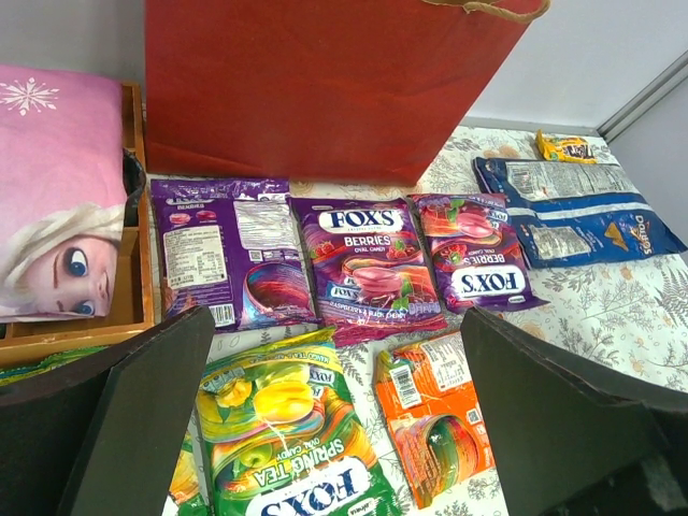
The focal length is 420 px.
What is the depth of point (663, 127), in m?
0.731
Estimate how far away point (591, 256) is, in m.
0.566
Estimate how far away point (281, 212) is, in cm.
42.8
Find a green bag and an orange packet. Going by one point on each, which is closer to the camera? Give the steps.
Green bag: pixel (285, 441), depth ≈ 31.1 cm
Orange packet: pixel (434, 414), depth ≈ 37.6 cm
Depths: 31.1 < 37.6
Answer: green bag
